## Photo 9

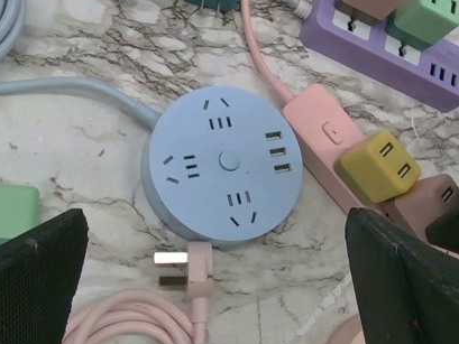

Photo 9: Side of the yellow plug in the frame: right.
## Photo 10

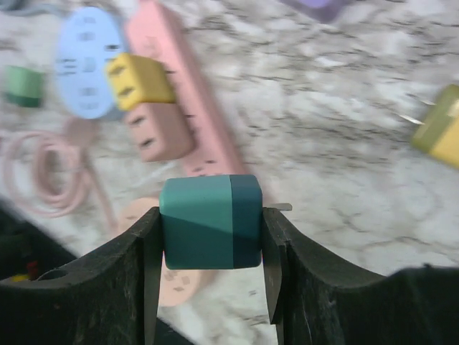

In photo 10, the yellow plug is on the left.
